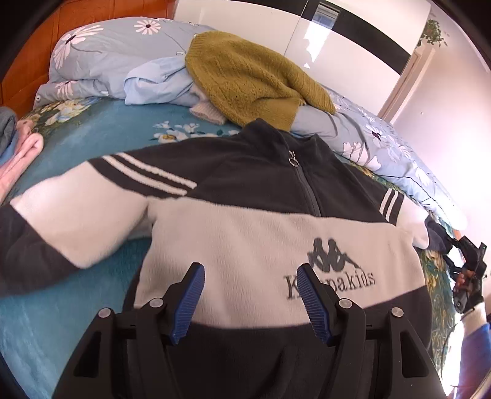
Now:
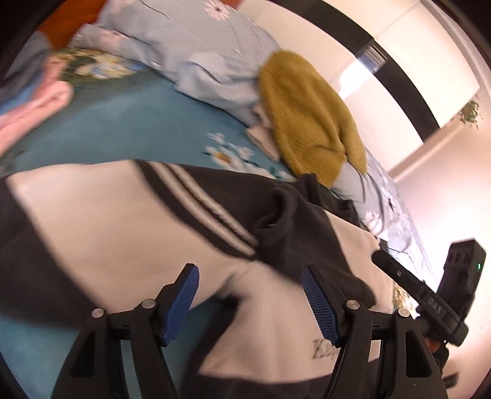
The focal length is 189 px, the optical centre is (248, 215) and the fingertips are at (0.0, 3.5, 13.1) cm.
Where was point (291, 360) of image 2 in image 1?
[248, 301]
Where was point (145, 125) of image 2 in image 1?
[102, 138]
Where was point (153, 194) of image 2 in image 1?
[104, 177]
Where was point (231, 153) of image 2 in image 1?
[177, 132]
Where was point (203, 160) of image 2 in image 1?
[149, 144]
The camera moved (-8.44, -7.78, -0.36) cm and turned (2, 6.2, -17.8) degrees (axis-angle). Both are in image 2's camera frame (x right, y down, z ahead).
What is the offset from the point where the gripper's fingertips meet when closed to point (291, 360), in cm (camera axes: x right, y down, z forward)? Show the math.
Same point in image 1: (248, 301)
Lens distortion: too large to triangulate
Depth ≈ 15.2 cm
Right of the camera ≈ 4.5 cm
Down from the camera ≈ 15.2 cm
From the fingertips = (right, down, depth) - fingertips = (4.5, 15.2, 15.2) - (0.0, 3.5, 13.1) = (4.5, 11.7, 2.1) cm
If I closed now, would that point be between the fingertips? no
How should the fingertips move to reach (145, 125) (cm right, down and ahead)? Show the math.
Same point in image 1: (102, 138)
Lens distortion: too large to triangulate
Depth ≈ 23.2 cm
Right of the camera ≈ -15.5 cm
Down from the camera ≈ -13.6 cm
From the fingertips = (right, down, depth) - fingertips = (-15.5, -13.6, 23.2) - (0.0, 3.5, 13.1) = (-15.5, -17.1, 10.1) cm
If I closed now, would that point be between the fingertips? no
